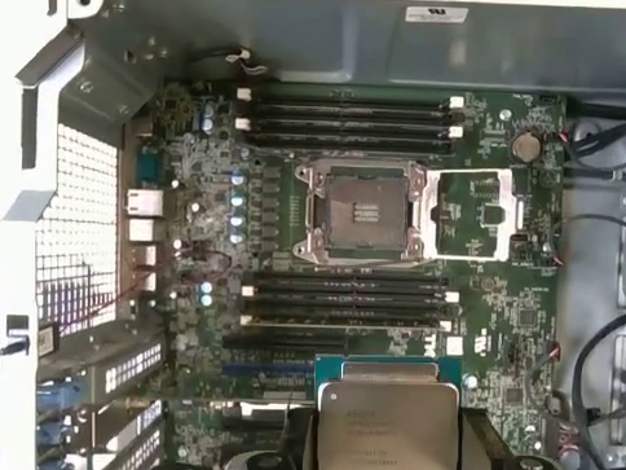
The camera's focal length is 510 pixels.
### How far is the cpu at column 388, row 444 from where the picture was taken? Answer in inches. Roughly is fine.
6 inches

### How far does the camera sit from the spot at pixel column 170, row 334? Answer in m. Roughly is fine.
0.38 meters

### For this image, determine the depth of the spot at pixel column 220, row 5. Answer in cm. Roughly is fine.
25 centimeters

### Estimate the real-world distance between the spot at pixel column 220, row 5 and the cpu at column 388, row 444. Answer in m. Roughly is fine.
0.20 meters

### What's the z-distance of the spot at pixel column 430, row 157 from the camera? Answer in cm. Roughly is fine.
37 centimeters

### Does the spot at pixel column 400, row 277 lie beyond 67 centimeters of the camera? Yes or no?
no

